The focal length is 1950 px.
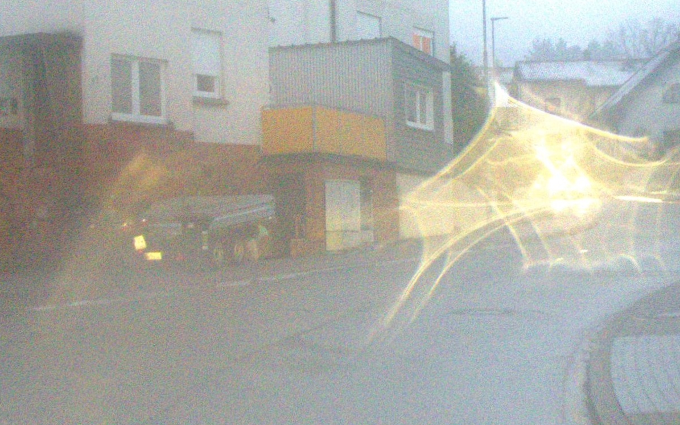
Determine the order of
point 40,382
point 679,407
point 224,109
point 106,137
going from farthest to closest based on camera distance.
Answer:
point 224,109 → point 106,137 → point 40,382 → point 679,407

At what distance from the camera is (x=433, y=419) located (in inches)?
479

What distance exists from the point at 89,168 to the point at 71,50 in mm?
2125

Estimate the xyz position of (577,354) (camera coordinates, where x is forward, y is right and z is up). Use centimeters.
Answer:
(1627, 198, -117)

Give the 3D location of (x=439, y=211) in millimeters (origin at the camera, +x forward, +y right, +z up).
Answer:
(44789, 2272, 22)

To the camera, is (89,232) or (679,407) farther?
(89,232)

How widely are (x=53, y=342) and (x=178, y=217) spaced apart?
1480 cm

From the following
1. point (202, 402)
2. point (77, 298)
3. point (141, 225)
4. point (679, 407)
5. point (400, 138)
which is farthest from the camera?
point (400, 138)

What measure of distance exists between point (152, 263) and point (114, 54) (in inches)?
196

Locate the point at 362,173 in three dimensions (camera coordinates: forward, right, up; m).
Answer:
(39.24, 0.46, 0.78)

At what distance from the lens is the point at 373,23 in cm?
5183

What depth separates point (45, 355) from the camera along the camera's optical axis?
50.7 feet

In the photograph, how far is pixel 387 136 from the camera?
41666 mm

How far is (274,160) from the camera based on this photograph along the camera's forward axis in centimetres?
3912

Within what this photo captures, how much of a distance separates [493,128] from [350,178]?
73.3 feet

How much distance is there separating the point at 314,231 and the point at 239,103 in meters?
2.91

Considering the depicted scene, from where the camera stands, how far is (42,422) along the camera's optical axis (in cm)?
1145

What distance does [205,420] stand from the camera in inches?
462

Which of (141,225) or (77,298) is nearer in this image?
(77,298)

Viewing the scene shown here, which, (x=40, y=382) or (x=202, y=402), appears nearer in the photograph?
(x=202, y=402)

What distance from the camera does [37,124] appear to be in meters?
33.6

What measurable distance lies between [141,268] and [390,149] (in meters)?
13.8

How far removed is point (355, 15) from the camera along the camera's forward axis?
50.9 metres
